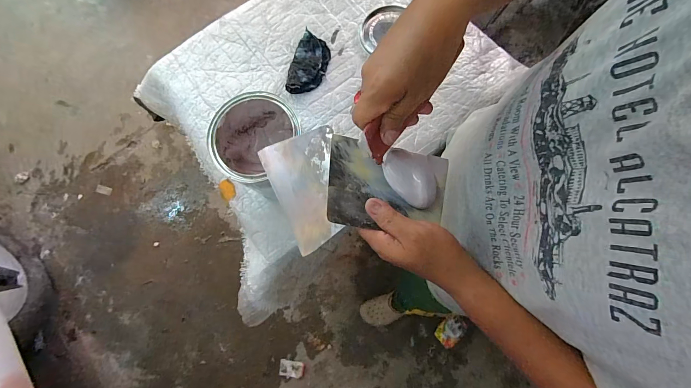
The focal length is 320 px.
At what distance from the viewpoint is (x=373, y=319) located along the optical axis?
52.16 inches

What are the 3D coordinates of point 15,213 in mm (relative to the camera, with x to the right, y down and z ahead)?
(-1623, 98, 1561)

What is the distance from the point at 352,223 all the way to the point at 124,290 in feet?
5.257

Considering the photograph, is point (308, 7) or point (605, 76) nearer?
point (605, 76)

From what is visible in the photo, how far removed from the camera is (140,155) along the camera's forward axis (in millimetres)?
1584

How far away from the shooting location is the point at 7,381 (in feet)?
3.422

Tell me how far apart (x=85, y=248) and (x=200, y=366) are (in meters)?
0.797

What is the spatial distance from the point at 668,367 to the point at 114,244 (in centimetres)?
186.7

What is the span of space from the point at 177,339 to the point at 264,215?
110.0 cm

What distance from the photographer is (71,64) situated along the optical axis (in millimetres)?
1760

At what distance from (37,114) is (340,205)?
7.141 ft

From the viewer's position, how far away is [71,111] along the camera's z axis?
5.516 feet

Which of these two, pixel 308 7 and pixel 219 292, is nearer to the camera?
pixel 308 7

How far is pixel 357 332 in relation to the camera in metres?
1.399

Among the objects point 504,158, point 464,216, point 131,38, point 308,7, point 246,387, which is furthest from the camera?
point 131,38

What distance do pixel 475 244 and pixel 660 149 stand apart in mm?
197

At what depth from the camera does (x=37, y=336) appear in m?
1.425

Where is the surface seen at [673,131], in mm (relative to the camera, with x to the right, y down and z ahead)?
(190, -36, 184)

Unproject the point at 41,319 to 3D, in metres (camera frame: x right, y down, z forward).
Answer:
(-1.406, 0.579, 1.466)

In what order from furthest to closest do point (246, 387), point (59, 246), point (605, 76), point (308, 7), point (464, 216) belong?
point (59, 246)
point (246, 387)
point (308, 7)
point (464, 216)
point (605, 76)

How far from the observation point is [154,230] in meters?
1.528

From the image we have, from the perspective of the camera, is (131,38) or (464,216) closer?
(464,216)

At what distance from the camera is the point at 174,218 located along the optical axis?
152.6cm
